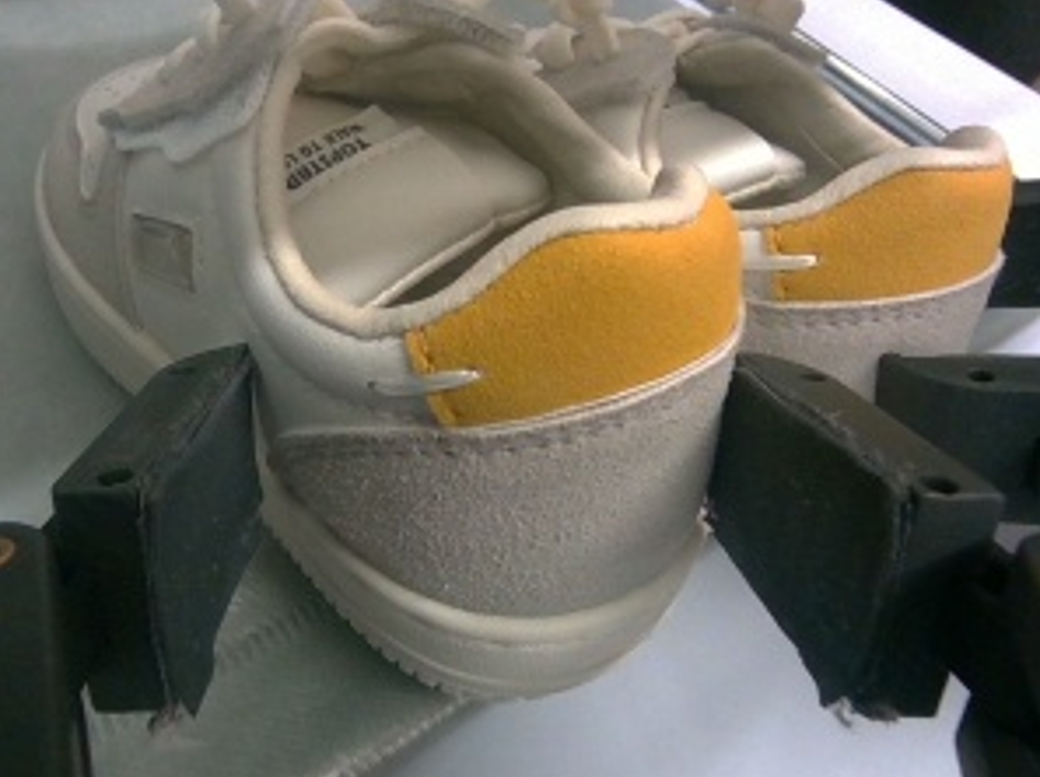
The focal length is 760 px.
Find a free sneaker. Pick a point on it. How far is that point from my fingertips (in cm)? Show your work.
Where the fingertips would meet: at (481, 429), depth ≈ 11.4 cm
Free sneaker: at (330, 194), depth ≈ 9.4 cm
Forward = object depth - fingertip depth = 9.4 - 11.4 = -2.0 cm
Right of the fingertips ≈ -2.0 cm
Down from the fingertips ≈ -3.0 cm
Distance = √(forward² + right² + down²) = √((-2.0)² + (-2.0)² + (-3.0)²) = 4.1 cm
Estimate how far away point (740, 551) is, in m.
0.092
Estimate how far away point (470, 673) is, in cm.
11.1
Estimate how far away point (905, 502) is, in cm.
6.7
